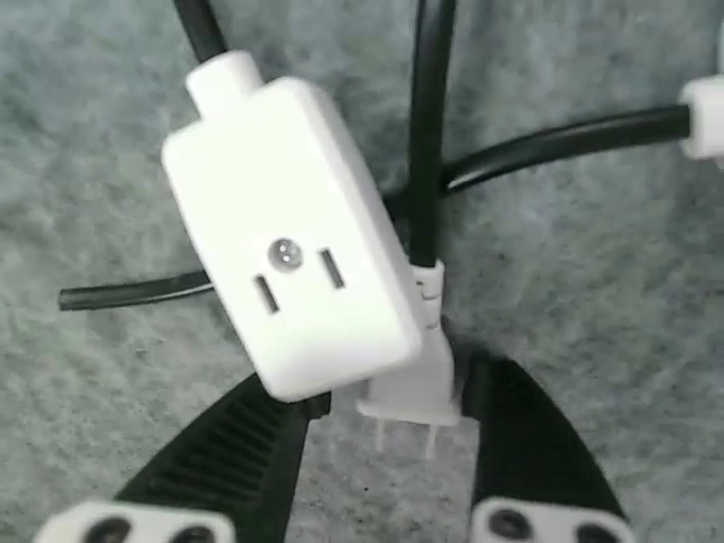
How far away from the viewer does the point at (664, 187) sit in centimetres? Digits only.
9.9
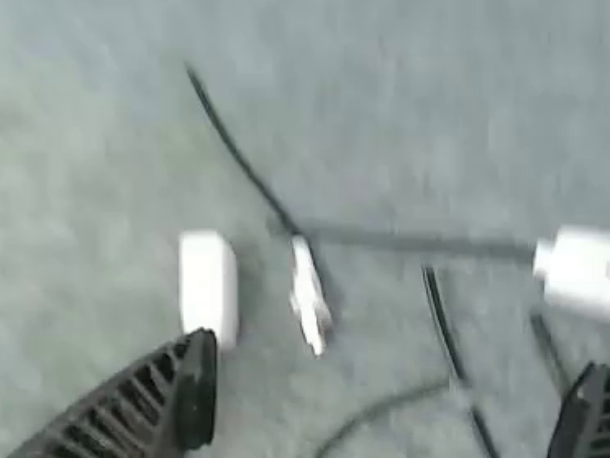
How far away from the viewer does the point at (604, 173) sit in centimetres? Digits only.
37.3
